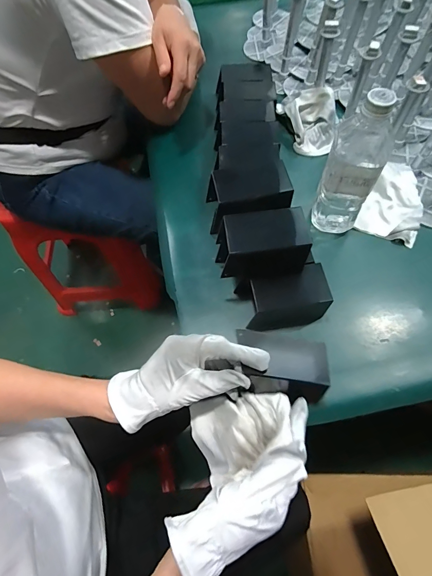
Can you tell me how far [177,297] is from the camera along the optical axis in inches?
18.21

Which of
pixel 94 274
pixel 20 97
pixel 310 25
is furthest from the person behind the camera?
pixel 94 274

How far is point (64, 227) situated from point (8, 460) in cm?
51.0

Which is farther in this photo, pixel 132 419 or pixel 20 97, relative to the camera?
pixel 20 97

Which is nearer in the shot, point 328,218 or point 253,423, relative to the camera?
point 253,423

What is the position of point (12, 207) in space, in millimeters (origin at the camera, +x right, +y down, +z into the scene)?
(-459, -183, 727)

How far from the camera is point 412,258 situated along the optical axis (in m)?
0.480

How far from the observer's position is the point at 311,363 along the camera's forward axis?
347 mm

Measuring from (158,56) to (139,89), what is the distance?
7.2 centimetres

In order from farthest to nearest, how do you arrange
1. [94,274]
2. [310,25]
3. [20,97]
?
[94,274] > [310,25] > [20,97]

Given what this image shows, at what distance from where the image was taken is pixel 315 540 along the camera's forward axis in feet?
2.129

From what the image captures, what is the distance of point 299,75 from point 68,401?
72.3cm

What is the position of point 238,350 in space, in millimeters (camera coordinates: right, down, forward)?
(24, 65, 333)

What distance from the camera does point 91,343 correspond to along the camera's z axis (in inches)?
47.21

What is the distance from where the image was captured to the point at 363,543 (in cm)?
61.8

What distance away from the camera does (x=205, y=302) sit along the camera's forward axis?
455 mm

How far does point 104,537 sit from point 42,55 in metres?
0.706

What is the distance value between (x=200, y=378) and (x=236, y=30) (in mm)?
1035

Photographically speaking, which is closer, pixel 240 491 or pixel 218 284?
pixel 240 491

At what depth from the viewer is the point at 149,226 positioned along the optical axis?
0.691m

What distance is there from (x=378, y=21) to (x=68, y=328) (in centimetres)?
122.4

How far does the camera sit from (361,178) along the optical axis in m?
0.394

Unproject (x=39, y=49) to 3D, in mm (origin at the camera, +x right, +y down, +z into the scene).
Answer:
(-272, -367, 496)
